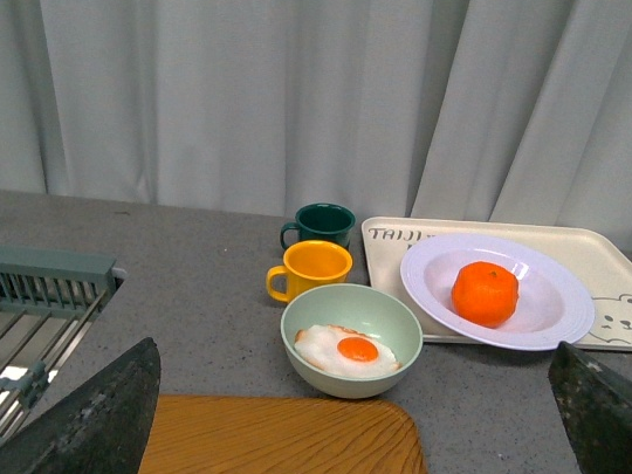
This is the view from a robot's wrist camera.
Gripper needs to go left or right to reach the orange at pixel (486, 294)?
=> Right.
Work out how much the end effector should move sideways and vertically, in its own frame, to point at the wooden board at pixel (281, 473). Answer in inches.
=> Left 1.2 inches, down 9.9 inches.
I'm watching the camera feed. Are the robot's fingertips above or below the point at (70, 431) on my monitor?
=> Above.
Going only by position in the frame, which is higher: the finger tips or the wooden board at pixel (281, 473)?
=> The finger tips.
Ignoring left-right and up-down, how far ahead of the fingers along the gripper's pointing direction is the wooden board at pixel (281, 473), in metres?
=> 0.155 metres.
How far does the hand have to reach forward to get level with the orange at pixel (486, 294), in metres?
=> 0.347 metres.
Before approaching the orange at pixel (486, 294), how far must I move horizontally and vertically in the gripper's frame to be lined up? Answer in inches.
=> Right 7.2 inches, down 8.2 inches.
